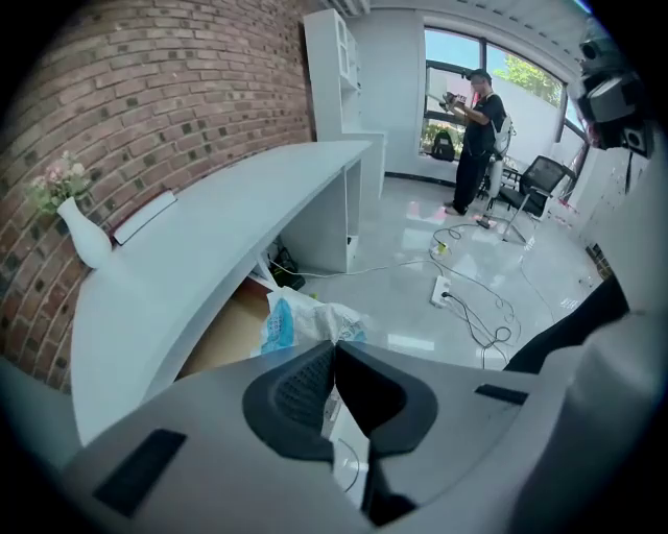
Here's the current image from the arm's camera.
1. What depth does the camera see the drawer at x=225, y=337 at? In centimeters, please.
29.8 cm.
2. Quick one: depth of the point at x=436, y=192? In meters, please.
2.087 m.
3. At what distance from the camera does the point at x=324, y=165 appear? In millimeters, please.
434 mm.
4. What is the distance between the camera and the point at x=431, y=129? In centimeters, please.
196.0 cm.
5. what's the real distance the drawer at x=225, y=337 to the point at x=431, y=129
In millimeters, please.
3536 mm.
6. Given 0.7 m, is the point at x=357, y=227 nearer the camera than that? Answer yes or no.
No.
